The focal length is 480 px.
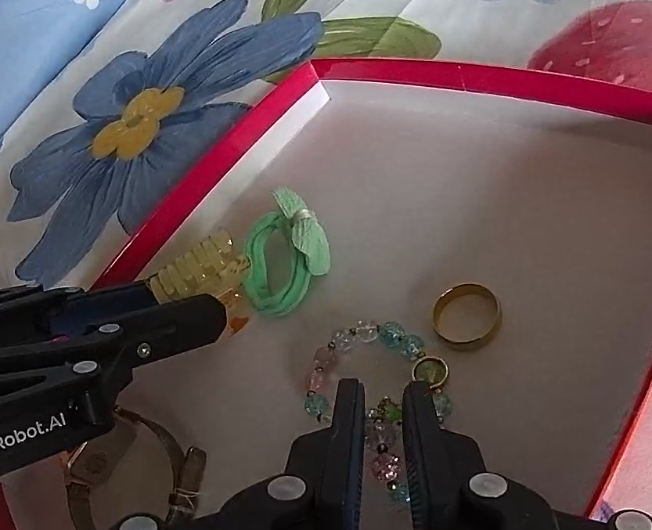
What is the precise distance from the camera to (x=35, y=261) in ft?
0.94

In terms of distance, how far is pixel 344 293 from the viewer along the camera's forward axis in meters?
0.18

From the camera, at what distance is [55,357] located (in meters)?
0.12

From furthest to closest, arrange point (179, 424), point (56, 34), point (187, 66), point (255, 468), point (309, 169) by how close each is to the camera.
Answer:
1. point (56, 34)
2. point (187, 66)
3. point (309, 169)
4. point (179, 424)
5. point (255, 468)

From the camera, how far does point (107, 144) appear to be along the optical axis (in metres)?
0.33

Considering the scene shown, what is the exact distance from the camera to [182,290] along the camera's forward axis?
0.598ft

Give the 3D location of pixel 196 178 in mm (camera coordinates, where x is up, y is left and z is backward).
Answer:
(43, 65, -232)

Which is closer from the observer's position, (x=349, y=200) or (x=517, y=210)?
(x=517, y=210)

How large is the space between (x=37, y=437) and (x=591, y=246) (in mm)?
173

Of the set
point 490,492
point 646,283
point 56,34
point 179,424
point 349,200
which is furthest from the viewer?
point 56,34

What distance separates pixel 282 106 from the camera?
0.25 metres

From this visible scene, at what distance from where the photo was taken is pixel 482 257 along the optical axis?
161mm

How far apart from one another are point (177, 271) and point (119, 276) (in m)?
0.05

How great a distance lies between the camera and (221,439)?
16.2 cm

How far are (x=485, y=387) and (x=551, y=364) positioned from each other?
2.1cm

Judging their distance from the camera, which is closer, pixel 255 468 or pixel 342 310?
pixel 255 468

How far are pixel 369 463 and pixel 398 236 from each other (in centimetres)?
8.7

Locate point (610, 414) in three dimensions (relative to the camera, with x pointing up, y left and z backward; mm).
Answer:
(-41, -77, -111)

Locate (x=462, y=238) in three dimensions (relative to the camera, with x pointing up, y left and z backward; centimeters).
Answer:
(1.0, -4.9, -17.0)

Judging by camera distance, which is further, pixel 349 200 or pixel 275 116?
pixel 275 116

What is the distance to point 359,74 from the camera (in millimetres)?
242

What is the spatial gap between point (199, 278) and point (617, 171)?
0.16 metres
